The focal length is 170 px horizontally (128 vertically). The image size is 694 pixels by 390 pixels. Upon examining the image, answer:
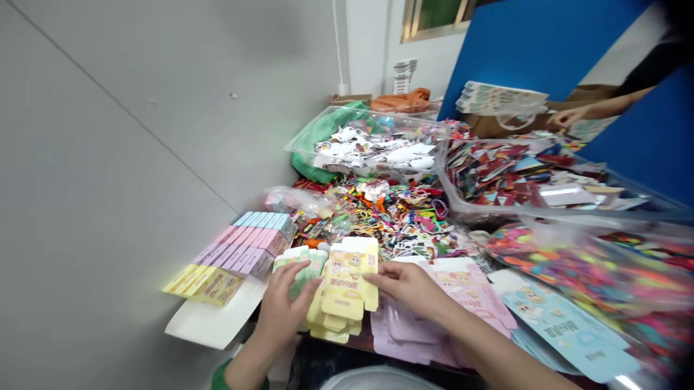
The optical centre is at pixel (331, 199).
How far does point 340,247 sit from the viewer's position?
0.306 metres

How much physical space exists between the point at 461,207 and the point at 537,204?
151mm

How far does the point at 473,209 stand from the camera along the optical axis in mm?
379

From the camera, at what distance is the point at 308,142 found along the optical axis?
61.2 centimetres

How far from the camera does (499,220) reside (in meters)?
0.386

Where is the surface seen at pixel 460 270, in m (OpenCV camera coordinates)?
(0.242, 0.176, 0.318)

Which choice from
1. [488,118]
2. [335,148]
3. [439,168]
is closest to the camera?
[439,168]

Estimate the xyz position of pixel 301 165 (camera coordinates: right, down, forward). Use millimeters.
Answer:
(-123, -185, 696)

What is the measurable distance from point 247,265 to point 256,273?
0.031m

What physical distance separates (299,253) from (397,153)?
0.458 metres

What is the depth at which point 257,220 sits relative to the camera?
45.7 centimetres

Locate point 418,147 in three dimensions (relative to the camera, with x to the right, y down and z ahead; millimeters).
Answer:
(267, -214, 523)

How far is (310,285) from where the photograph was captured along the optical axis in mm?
251

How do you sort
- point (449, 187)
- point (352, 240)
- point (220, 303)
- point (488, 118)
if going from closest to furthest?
point (352, 240), point (220, 303), point (449, 187), point (488, 118)

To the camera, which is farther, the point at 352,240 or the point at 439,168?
the point at 439,168

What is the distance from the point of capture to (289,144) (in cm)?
53.4

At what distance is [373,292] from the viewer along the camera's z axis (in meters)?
0.250

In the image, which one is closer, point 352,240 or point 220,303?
point 352,240

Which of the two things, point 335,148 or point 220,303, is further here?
point 335,148

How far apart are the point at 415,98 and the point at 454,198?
54.84 inches

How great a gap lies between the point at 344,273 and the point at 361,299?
0.161ft

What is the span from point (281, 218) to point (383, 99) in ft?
5.562

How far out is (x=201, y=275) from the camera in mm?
335
